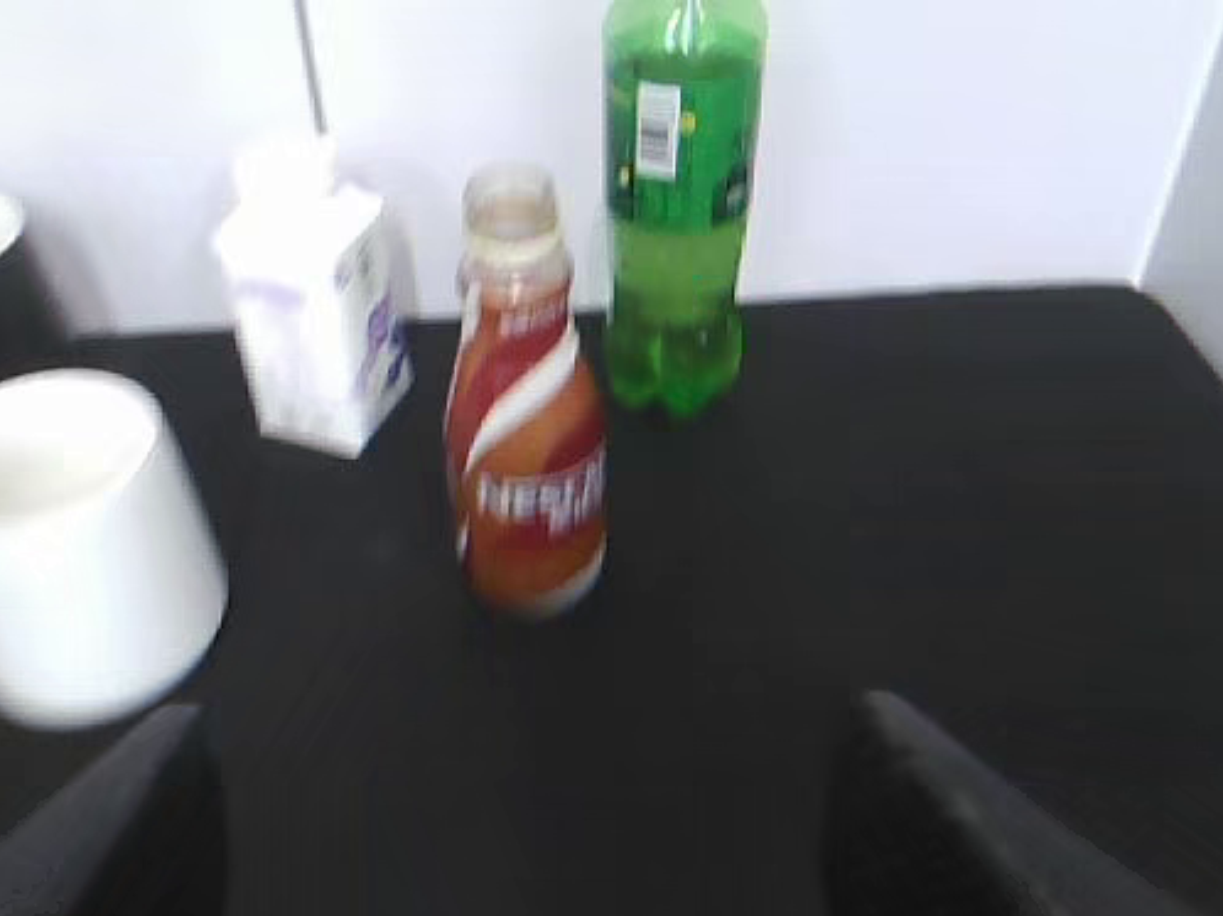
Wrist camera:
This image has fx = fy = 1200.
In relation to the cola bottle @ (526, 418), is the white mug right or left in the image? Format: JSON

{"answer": "left"}

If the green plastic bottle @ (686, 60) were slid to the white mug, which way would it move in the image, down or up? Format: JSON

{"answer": "down"}

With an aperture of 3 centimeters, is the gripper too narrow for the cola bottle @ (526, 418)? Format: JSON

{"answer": true}

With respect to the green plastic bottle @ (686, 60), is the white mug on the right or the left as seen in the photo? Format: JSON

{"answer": "left"}

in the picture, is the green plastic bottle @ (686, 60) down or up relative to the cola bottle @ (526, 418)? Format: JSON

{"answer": "up"}

